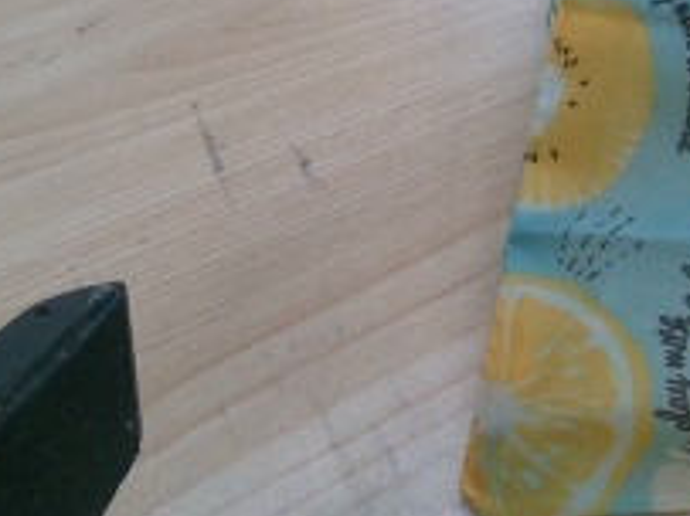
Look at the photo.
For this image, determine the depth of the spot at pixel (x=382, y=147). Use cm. Roughly 19.1 centimetres from the viewpoint.
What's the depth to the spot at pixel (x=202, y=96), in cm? Maybe 21.3 centimetres.
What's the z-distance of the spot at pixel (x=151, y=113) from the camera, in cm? 21.3 centimetres or so.
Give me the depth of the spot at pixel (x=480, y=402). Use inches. Approximately 5.8 inches.
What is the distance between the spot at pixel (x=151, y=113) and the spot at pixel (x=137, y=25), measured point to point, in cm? I'd say 4.1 centimetres.
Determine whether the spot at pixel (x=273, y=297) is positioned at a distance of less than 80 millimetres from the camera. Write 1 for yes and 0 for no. 0
